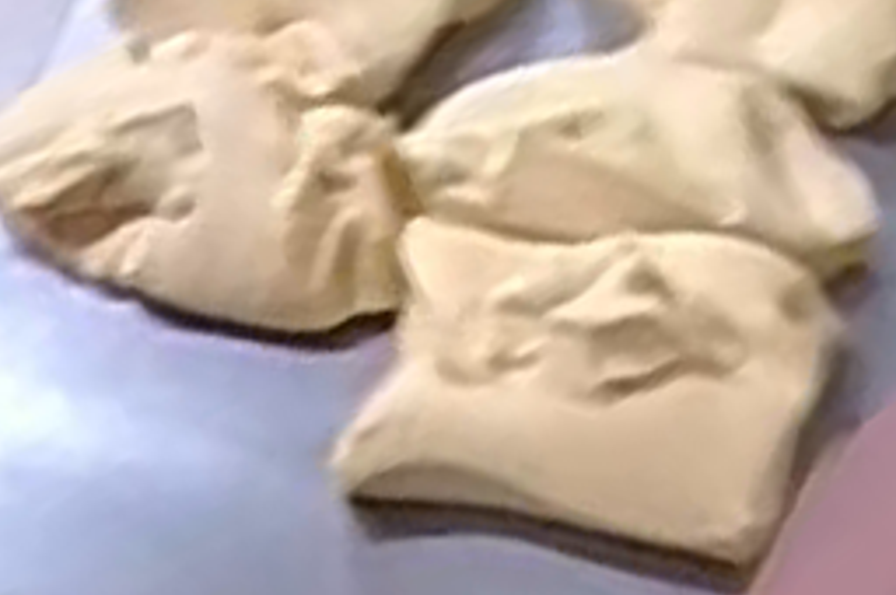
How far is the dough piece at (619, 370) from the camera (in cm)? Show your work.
Edge pixels: (394, 339), (816, 412)
Real span: about 12.1 cm
Span in the image = sqrt((816 - 394)^2 + (412 - 339)^2) = 428 px
Focal length: about 2400 px
Depth = focal length * real span / span in the image = 2400 * 12.1 / 428 = 67.9 cm
